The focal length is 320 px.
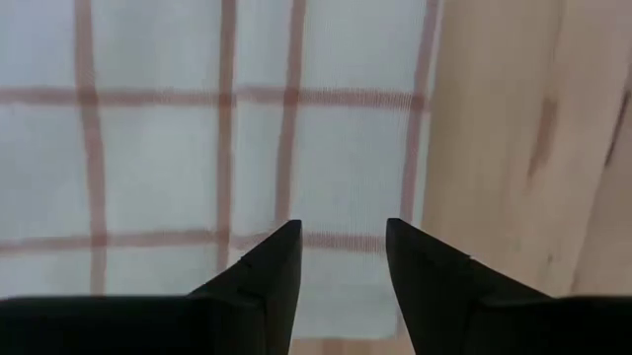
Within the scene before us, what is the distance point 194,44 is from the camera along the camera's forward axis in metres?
0.142

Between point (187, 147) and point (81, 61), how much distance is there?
5.7 centimetres

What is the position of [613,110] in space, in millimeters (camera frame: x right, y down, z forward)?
(162, -39, 173)

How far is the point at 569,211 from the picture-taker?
18.2cm

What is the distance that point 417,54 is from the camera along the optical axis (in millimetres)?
156

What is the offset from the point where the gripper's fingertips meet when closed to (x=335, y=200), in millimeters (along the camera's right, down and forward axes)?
(-2, -9, 55)

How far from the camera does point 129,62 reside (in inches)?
5.53

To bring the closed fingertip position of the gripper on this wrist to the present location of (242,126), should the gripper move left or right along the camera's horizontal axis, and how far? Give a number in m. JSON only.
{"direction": "left", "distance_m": 0.046}

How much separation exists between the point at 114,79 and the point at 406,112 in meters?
0.137

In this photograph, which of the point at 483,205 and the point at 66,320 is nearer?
the point at 66,320

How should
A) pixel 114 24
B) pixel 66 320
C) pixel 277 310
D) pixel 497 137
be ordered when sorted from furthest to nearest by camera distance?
pixel 497 137 → pixel 114 24 → pixel 277 310 → pixel 66 320

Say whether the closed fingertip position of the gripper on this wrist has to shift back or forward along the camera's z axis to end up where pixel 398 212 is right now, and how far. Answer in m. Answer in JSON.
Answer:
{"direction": "forward", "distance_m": 0.060}

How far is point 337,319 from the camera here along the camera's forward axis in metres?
0.175

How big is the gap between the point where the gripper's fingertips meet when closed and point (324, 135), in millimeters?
64

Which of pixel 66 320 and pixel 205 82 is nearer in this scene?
pixel 66 320

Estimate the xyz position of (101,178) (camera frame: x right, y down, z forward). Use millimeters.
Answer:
(-102, -1, 148)

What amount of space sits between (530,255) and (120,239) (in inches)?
8.73

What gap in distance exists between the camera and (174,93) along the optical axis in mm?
145

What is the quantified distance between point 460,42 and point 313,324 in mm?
165

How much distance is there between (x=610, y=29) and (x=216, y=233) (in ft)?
0.751

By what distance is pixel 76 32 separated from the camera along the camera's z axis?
136 mm

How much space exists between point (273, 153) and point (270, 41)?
2.03 inches

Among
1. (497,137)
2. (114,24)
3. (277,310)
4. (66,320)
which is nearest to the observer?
(66,320)

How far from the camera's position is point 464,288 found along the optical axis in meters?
0.062

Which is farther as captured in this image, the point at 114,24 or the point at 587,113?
the point at 587,113

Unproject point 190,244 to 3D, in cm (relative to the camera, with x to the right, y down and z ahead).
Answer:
(-6.4, 3.2, 16.0)

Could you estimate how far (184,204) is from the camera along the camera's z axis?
15.4 centimetres
